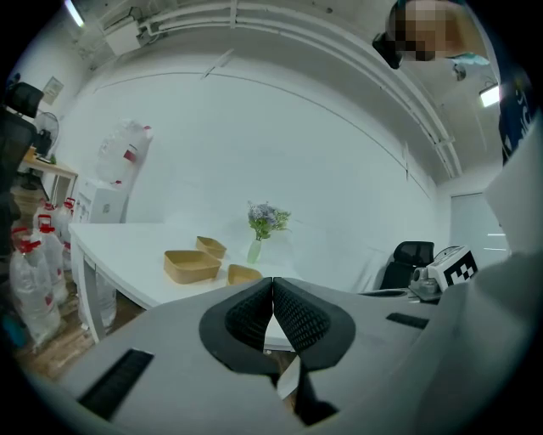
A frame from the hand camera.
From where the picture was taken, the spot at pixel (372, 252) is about 98.1 centimeters away.
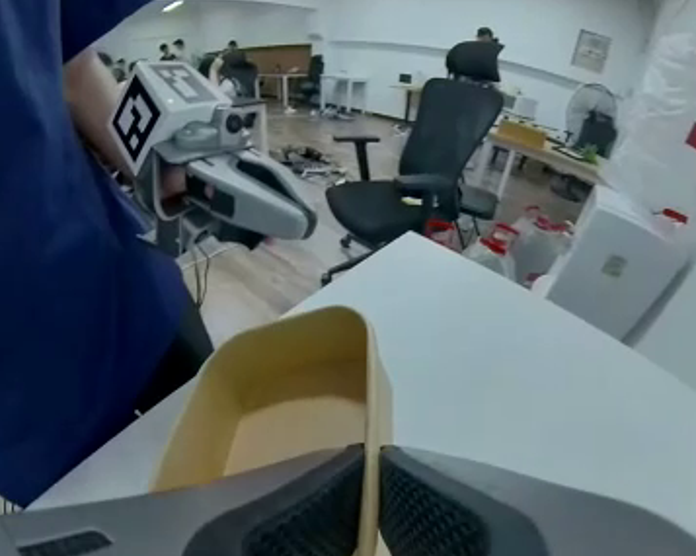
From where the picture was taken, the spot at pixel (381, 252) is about 48.0 centimeters away.
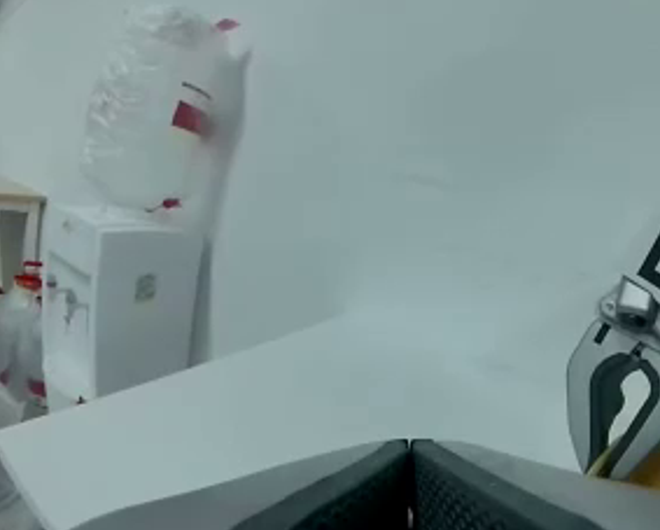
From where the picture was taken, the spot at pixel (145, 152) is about 76.4 centimeters away.
